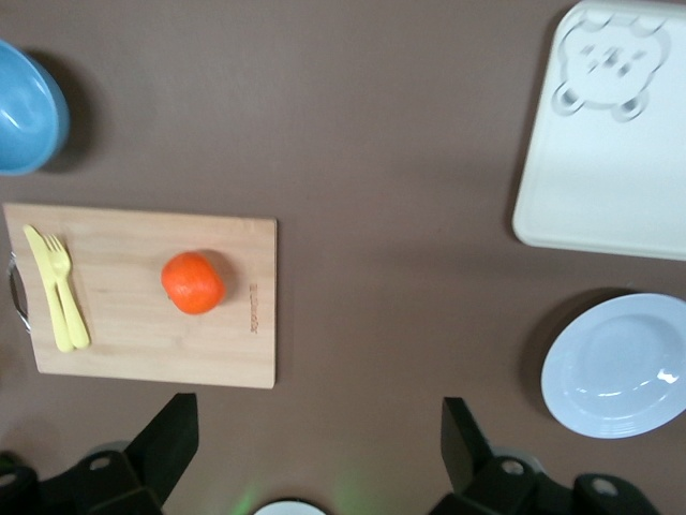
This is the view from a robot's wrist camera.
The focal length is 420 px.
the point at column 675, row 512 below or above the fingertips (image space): below
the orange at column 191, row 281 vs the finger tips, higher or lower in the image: higher
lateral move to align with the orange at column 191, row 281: left: 16.1 cm
